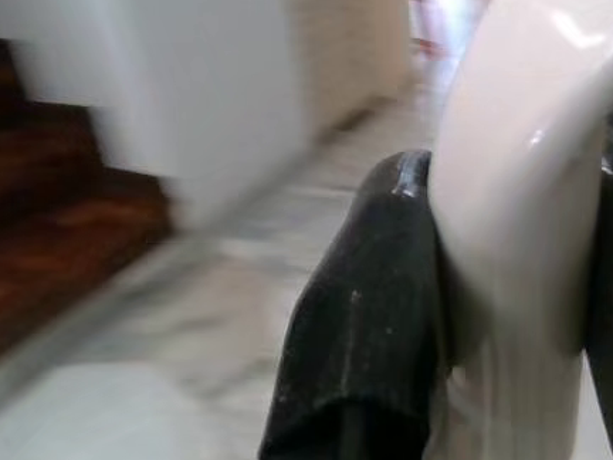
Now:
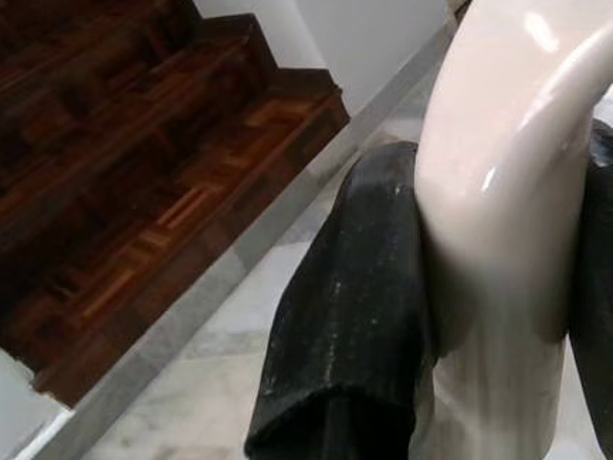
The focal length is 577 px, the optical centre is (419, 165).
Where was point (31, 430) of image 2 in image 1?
out of view
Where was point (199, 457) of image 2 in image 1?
out of view
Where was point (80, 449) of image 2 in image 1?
out of view
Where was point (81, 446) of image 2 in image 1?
out of view
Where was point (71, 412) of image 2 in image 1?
out of view
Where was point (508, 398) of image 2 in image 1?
on the gripper
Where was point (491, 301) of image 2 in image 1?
on the gripper
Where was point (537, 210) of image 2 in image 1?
on the gripper
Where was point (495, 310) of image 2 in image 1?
on the gripper
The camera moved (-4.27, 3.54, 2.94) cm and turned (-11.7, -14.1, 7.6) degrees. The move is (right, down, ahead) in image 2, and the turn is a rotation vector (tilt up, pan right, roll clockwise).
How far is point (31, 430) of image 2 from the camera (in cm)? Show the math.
Same point in image 1: out of view, so can't triangulate
Estimated depth ≈ 99.7 cm
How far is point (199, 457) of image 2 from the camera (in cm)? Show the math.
Same point in image 1: out of view, so can't triangulate
Estimated depth ≈ 98.1 cm
